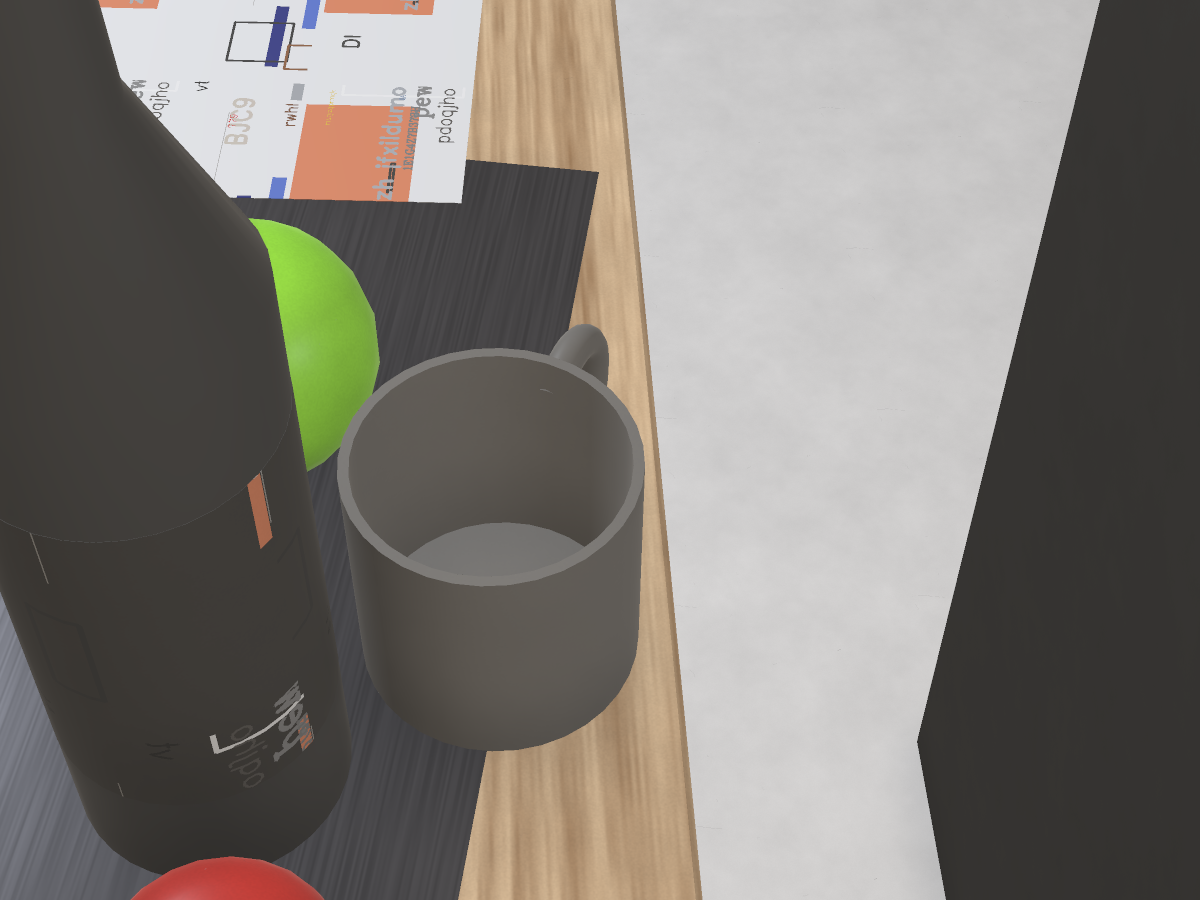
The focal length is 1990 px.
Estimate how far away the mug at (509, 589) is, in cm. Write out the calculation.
True size ≈ 11.2 cm
Opposite edges: (473, 349), (533, 746)
Size in the image = √((533 − 473)² + (746 − 349)²) = 402 px
Depth = focal length × true size ÷ size in the image = 1990 × 11.2 ÷ 402 = 55.4 cm
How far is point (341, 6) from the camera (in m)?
0.77
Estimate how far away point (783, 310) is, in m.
1.82
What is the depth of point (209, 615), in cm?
44.6
